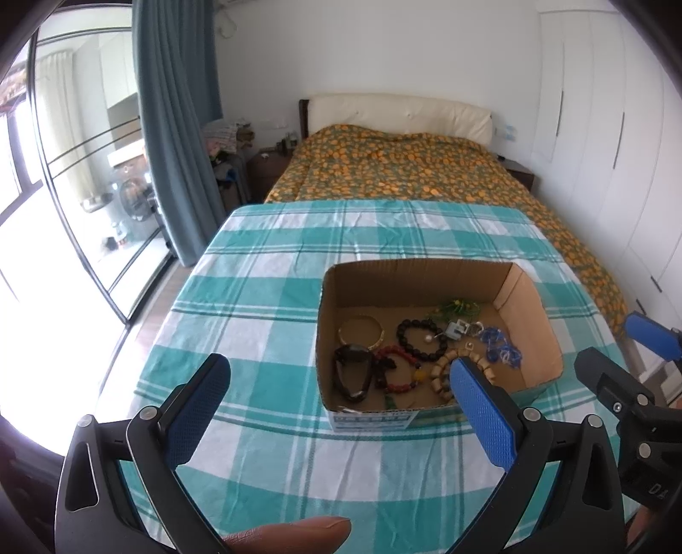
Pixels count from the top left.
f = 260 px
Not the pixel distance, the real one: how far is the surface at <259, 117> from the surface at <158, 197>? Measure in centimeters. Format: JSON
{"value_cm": 127.0}

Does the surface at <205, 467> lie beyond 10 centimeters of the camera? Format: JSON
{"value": true}

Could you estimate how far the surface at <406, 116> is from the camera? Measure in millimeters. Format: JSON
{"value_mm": 1805}

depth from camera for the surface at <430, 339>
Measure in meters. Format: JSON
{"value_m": 0.347}

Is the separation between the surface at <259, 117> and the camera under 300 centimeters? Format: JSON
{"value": true}

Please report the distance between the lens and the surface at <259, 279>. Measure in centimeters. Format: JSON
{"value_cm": 46.7}

